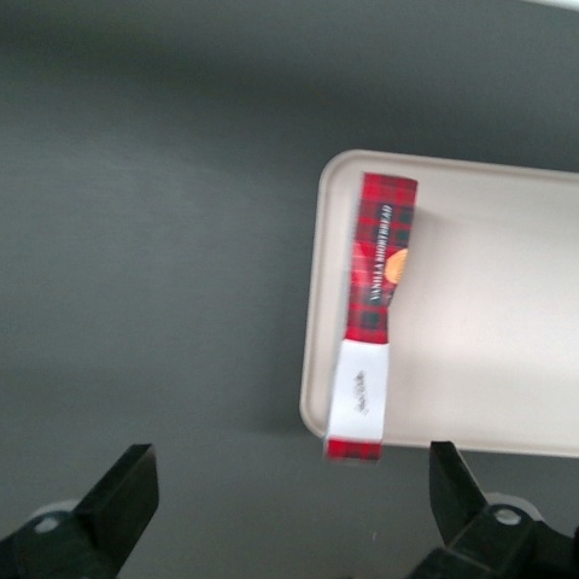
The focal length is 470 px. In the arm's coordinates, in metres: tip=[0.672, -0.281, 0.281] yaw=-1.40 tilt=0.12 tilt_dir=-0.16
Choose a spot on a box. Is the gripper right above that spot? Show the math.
Box: pixel (374, 309)
Going straight down, the gripper lands at: (297, 338)
Offset right in the image ≈ 0.056 m
Offset up in the image ≈ 0.034 m
Image right, in the arm's axes = (cos(yaw), sin(yaw)) = (cos(-1.40), sin(-1.40)) = (0.170, -0.985)
Image up, in the arm's axes = (-sin(yaw), cos(yaw)) = (0.985, 0.170)
Move = offset right · image right + offset up · image up = 0.056 · (0.170, -0.985) + 0.034 · (0.985, 0.170) = (0.043, -0.049) m
New position = tip + move = (0.672, -0.281) + (0.043, -0.049) = (0.715, -0.330) m
Distance to move = √(0.043² + (-0.049)²) = 0.065 m
Lined up (within 0.02 m)? 0.065 ≥ 0.02, so no
